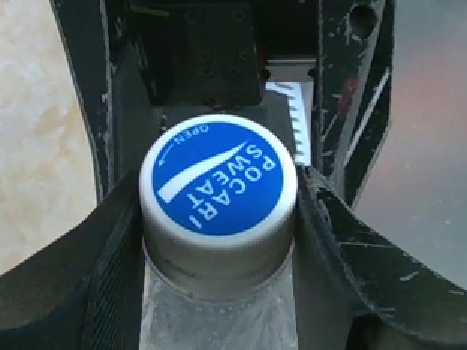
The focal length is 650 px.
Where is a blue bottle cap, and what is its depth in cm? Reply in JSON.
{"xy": [219, 169], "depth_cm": 12.4}
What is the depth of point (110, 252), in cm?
9.6
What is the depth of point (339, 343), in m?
0.091
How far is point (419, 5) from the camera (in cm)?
73.8
